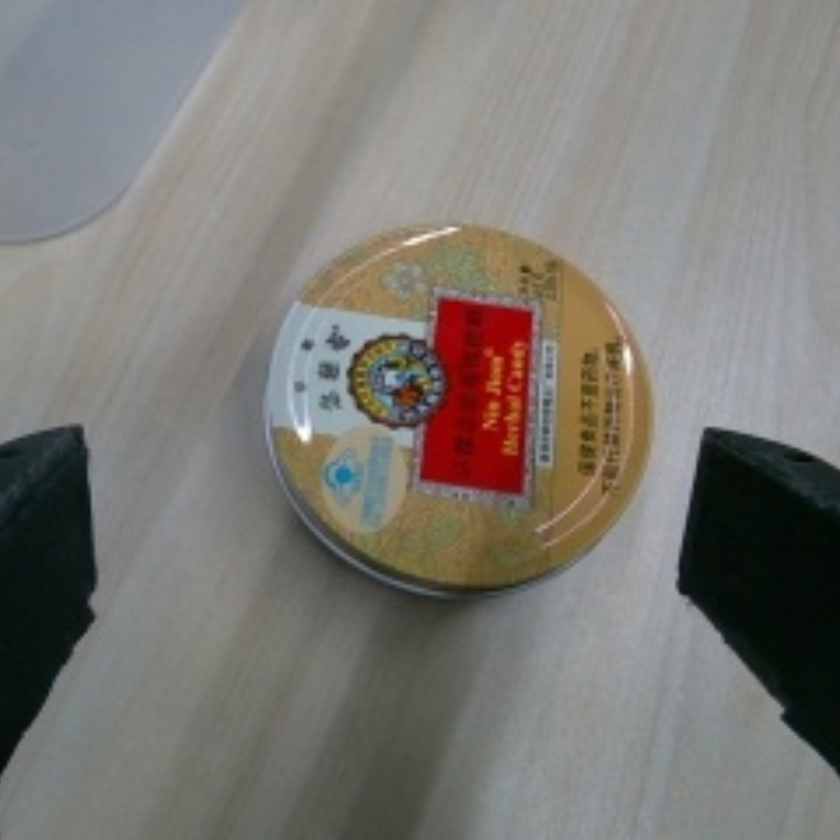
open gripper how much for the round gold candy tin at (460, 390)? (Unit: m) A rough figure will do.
The breadth of the round gold candy tin at (460, 390) is about 0.07 meters.

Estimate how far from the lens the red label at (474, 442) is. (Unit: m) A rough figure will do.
The camera is separated from the red label at (474, 442) by 0.13 meters.

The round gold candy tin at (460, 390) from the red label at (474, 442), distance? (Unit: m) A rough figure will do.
A straight line from the round gold candy tin at (460, 390) to the red label at (474, 442) would be 0.01 meters long.

